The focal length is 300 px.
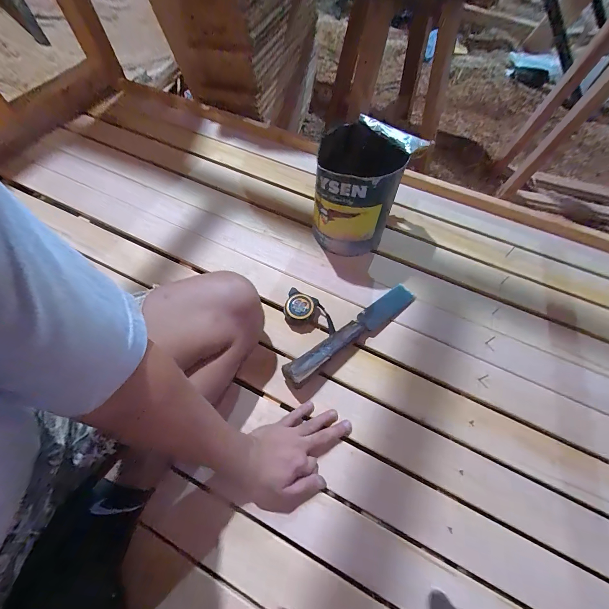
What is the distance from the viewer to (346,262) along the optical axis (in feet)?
2.11

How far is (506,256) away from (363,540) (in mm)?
605

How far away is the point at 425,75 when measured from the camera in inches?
50.90

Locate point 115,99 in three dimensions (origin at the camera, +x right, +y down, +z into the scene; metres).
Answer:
(-0.563, -0.613, 0.893)

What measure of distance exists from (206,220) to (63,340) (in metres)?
0.54

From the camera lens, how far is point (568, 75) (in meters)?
0.75

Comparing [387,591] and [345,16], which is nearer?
[387,591]

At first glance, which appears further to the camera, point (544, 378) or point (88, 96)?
point (88, 96)

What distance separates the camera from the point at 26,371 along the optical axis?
212mm

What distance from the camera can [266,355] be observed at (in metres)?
0.55

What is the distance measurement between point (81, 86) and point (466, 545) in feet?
4.59

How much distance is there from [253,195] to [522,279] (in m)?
0.63

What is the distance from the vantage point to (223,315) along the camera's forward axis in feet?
1.41

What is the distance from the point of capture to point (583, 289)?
0.60 meters

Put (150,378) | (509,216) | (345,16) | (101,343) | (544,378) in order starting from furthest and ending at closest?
(345,16) > (509,216) > (544,378) > (150,378) > (101,343)

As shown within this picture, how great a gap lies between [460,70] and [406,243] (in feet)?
4.71

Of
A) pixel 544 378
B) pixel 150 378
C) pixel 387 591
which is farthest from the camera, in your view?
pixel 544 378

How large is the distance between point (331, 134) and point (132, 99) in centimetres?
72.0

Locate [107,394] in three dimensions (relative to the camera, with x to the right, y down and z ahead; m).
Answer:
(-0.174, 0.080, 0.265)

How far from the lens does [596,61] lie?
2.301 ft

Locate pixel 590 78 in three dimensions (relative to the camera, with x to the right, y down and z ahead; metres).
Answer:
(0.728, -0.576, 0.750)

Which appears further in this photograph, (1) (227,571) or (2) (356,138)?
(2) (356,138)

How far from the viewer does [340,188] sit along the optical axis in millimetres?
506
